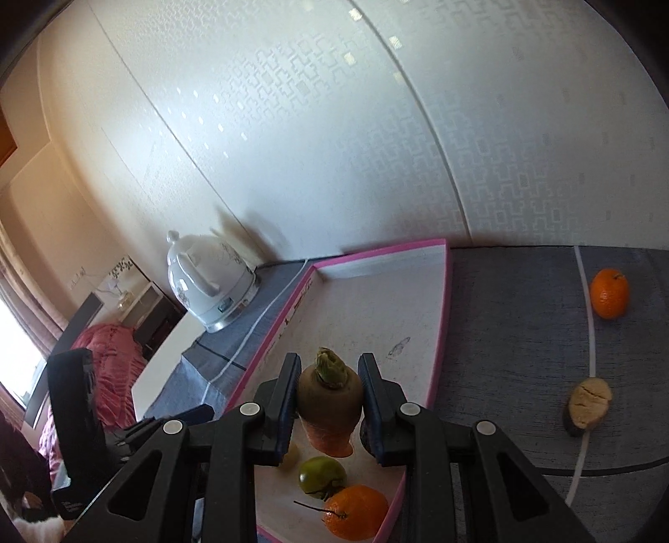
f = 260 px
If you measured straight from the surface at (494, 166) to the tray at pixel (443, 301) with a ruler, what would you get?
~5.2 in
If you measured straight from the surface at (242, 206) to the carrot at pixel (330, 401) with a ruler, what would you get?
~16.3 in
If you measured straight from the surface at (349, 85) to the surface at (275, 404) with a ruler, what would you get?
~10.0 in
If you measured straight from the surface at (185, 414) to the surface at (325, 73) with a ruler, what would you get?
~13.8 in
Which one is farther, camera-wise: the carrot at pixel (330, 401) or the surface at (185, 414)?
the surface at (185, 414)
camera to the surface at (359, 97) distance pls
~7.4 in
